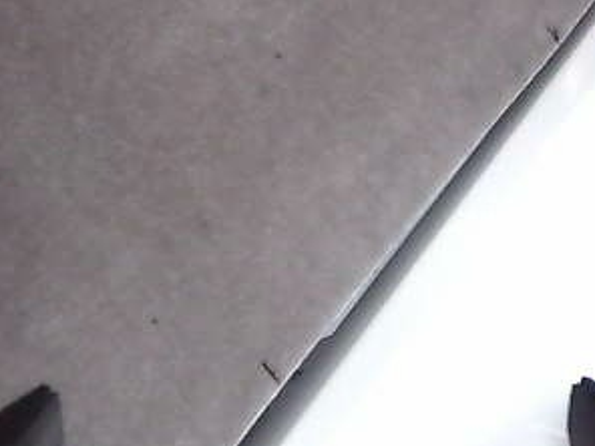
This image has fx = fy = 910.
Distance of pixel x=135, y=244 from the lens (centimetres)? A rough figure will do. 30 centimetres, roughly.
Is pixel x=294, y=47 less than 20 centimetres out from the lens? nope
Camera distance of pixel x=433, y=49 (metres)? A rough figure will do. I'd estimate 0.38 metres.
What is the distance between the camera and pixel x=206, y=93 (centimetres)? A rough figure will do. The depth is 32 centimetres.
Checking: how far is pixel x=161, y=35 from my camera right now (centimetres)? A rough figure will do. 32 centimetres or so.
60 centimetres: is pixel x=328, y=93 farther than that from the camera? nope
